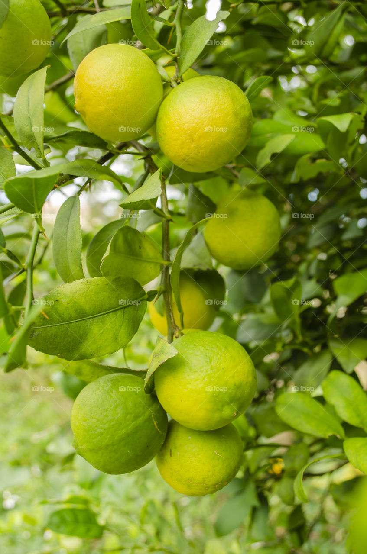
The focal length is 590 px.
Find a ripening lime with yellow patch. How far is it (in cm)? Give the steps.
Position in the image: (206, 381)
Edges: (167, 413), (244, 348)
Size in pixels = sqrt((244 - 167)**2 + (413 - 348)**2) = 101 px
Actual size ~ 5.9 cm
Distance = focal length * actual size / size in pixels = 590 * 5.9 / 101 = 34.5 cm
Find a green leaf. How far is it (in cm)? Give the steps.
Position in the image: (89, 318)
Edges: (30, 339), (144, 298)
Size in pixels = sqrt((144 - 30)**2 + (339 - 298)**2) = 121 px
Actual size ~ 7.3 cm
Distance = focal length * actual size / size in pixels = 590 * 7.3 / 121 = 35.6 cm
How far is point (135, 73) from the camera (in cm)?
36.6
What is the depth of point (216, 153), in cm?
37.7
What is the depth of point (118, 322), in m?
0.367
